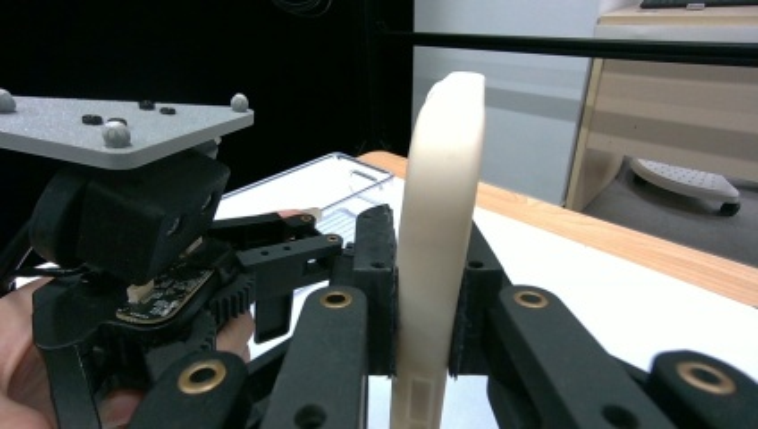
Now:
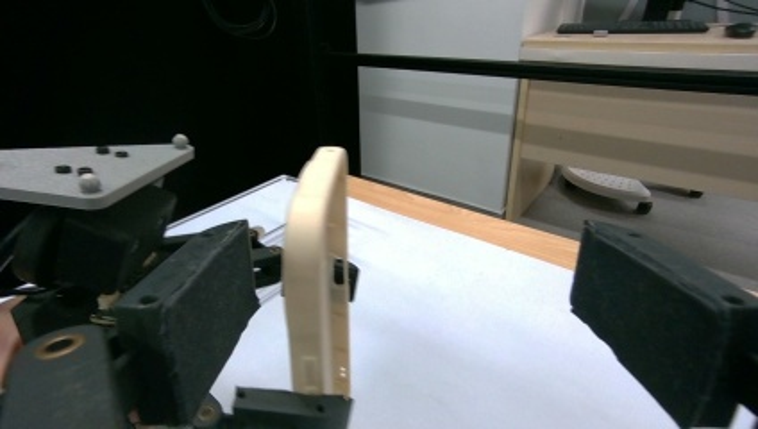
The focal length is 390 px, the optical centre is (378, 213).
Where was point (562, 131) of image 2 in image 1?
[638, 119]
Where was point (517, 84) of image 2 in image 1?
[589, 66]
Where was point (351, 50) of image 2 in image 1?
[407, 29]
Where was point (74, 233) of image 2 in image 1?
moved
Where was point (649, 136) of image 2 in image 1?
[749, 127]
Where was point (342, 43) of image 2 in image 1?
[398, 22]
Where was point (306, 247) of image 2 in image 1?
moved
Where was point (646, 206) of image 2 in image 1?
[732, 207]
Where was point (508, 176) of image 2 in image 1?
[571, 167]
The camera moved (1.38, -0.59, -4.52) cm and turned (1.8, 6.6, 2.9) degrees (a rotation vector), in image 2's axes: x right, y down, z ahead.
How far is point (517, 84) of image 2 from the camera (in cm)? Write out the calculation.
In image 1: (589, 66)
Lens distortion: small
With the camera's turn undone = (589, 66) rotated by (-1.8, -6.6, -2.9) degrees = (525, 78)
Disparity in x = 525 − 517 = 8 px, too small to triangulate
Estimated depth ≈ 136.0 cm
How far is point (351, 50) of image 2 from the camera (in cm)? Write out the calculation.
In image 1: (407, 29)
Lens distortion: small
With the camera's turn undone = (407, 29) rotated by (-1.8, -6.6, -2.9) degrees = (353, 44)
Disparity in y = 44 − 50 = -6 px, too small to triangulate
Estimated depth ≈ 145.3 cm
